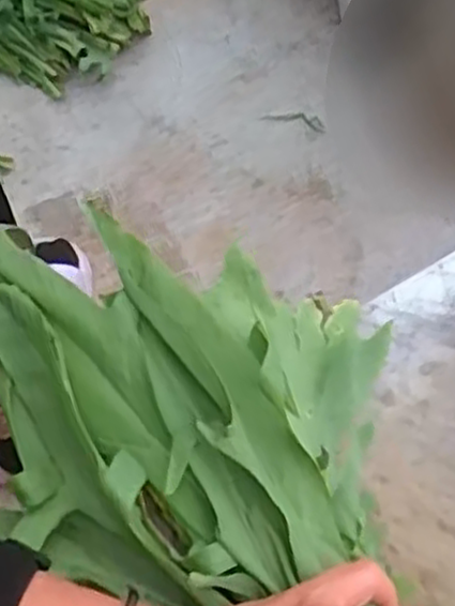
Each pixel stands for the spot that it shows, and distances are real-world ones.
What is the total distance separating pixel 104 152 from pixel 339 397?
51.4cm

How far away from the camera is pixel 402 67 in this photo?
32.32 inches

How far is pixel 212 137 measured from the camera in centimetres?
83.4

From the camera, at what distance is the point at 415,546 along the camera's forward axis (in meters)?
0.372

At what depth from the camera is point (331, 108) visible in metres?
0.852

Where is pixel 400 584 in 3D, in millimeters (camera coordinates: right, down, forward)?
(77, 123, 357)

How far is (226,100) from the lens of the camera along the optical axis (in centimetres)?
86.1

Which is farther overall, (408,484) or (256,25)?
(256,25)

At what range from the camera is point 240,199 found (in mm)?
806

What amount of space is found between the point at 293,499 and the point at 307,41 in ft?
2.224

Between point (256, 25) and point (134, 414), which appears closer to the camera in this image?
point (134, 414)

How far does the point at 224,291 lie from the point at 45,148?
19.95 inches

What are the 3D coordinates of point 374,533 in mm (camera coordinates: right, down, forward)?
(68, 106, 372)

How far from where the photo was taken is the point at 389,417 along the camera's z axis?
1.305ft

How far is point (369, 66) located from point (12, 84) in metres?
0.397

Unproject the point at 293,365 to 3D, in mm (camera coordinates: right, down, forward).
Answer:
(33, 30, 392)

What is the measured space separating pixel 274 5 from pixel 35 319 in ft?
2.167

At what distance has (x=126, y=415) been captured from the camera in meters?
0.362

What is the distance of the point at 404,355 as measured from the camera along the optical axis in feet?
1.352

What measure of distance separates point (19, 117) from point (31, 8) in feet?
0.384
